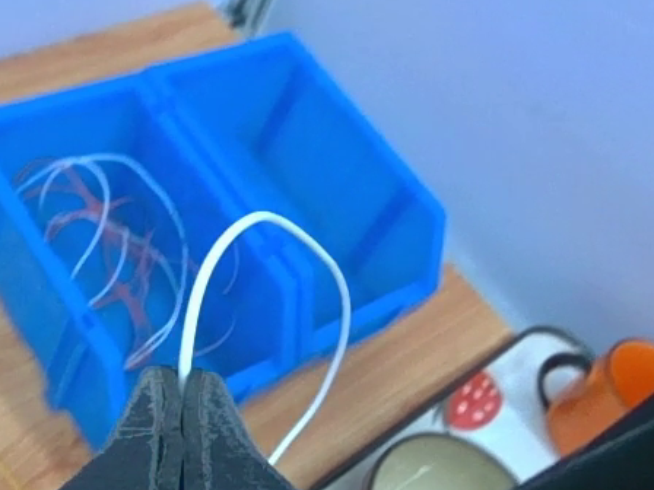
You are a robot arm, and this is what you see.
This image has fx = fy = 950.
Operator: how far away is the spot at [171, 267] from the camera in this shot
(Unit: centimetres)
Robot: 71.7 centimeters
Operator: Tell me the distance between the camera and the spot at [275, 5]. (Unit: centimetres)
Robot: 99.3 centimeters
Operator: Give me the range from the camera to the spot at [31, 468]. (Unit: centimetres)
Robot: 59.3 centimeters
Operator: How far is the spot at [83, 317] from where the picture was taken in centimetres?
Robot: 54.8 centimeters
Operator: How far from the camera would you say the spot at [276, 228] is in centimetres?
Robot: 68.4 centimeters
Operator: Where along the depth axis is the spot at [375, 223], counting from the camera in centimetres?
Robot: 77.9 centimeters
